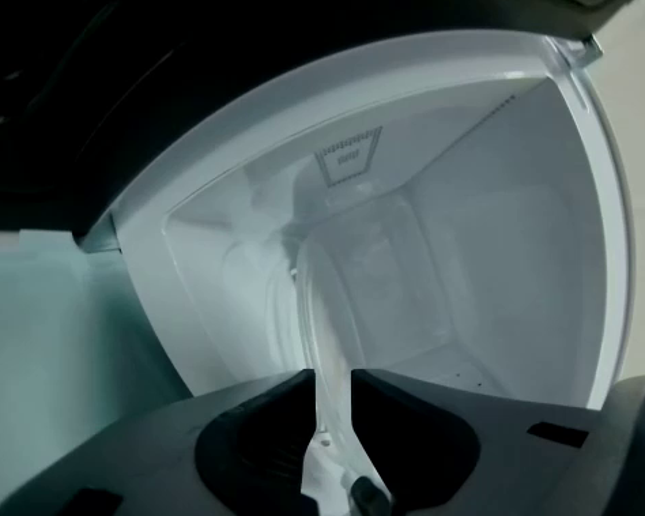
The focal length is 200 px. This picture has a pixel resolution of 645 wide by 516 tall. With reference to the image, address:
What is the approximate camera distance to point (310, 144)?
72 mm

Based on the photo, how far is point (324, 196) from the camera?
260mm

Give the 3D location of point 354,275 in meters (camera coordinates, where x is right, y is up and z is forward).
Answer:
(0.051, -0.028, 0.326)

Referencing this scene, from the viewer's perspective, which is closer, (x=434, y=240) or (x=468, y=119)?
(x=468, y=119)

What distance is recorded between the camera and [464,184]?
17.0 centimetres

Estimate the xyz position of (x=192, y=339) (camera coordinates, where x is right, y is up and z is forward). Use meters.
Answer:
(-0.054, -0.033, 0.073)

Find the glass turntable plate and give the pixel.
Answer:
(320, 319)

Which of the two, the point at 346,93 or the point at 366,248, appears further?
the point at 366,248

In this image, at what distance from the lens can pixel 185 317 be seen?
2.84 inches

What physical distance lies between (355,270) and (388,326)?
0.113 meters

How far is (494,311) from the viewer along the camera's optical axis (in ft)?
0.645

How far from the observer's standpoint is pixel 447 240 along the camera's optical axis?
0.253 metres

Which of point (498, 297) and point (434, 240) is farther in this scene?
point (434, 240)

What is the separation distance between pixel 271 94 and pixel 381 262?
0.289 meters

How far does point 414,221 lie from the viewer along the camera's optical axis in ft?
0.974

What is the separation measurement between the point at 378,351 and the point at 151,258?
356 mm

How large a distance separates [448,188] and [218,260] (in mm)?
229

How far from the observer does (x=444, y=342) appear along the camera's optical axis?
12.04 inches
